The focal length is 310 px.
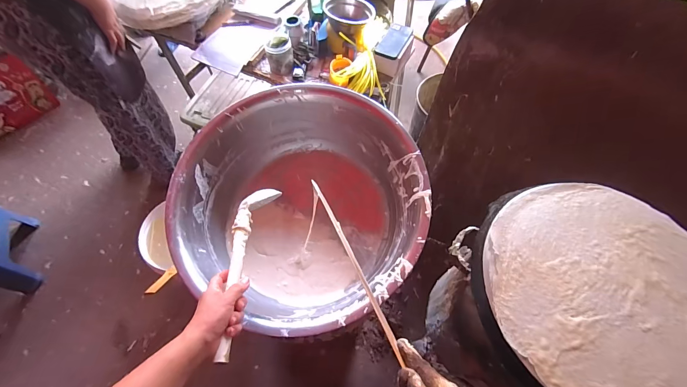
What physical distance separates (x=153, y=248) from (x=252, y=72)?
2.144ft

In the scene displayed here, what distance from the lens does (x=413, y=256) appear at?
2.016 ft

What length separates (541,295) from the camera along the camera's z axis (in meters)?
0.491

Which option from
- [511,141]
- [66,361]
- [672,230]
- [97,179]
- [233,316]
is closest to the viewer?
[233,316]

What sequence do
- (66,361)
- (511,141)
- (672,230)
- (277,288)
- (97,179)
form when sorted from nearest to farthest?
1. (672,230)
2. (277,288)
3. (511,141)
4. (66,361)
5. (97,179)

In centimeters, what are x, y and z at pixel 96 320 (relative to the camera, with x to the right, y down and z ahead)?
(-96.1, 49.2, 122.1)

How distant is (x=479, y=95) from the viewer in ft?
3.123

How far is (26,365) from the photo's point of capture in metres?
1.187

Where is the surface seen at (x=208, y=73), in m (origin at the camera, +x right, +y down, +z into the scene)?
(-0.723, -0.643, 1.685)

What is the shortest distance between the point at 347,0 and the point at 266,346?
50.38 inches

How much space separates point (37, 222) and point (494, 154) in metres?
1.957

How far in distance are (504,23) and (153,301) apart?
155.2 centimetres

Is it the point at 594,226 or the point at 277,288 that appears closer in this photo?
the point at 594,226

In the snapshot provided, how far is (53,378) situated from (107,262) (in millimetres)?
427

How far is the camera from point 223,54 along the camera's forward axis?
1.078 metres

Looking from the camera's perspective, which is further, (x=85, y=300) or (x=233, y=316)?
(x=85, y=300)

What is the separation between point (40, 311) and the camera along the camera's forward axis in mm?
1263

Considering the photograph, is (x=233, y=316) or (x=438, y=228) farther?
(x=438, y=228)

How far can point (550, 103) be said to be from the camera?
3.110 ft

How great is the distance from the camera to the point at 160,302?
4.212ft

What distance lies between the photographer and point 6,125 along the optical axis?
1688 mm

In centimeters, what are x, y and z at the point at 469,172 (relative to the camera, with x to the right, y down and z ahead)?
(45.9, -7.5, 113.8)

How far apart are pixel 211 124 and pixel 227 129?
37mm
